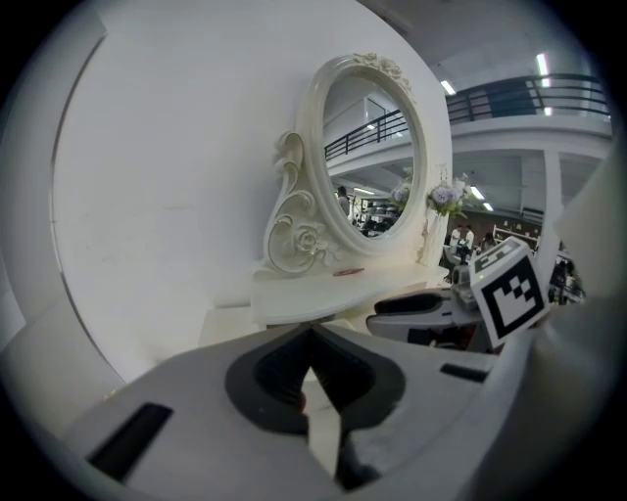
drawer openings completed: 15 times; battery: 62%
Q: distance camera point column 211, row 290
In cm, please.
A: Seen from the camera, point column 211, row 290 lies at a depth of 36.3 centimeters.
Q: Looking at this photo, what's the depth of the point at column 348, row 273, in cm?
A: Looking through the camera, the point at column 348, row 273 is about 40.8 centimeters away.
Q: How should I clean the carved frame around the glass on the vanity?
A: Gently, with a soft dry cloth.
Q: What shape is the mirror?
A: Oval.
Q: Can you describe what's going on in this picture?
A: A gripper is reaching toward a cream-coloured vanity with an ornate mirror, set against a plain white wall. A second gripper carrying a black-and-white marker cube is close by on the right. Behind it is a large indoor space with an upper railing, ceiling lights and a few people.
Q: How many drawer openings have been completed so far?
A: The drawer openings have been completed 15 times so far.
